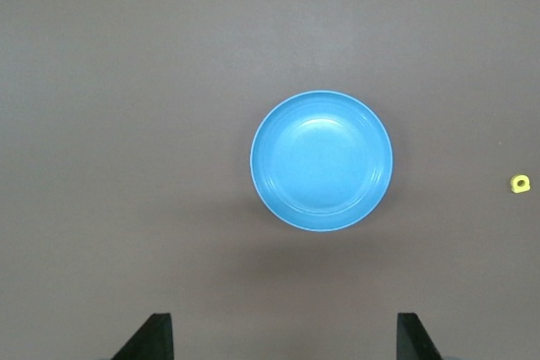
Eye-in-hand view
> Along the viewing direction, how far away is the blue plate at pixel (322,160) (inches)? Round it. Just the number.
22
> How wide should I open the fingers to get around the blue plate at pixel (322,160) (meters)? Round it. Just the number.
0.20
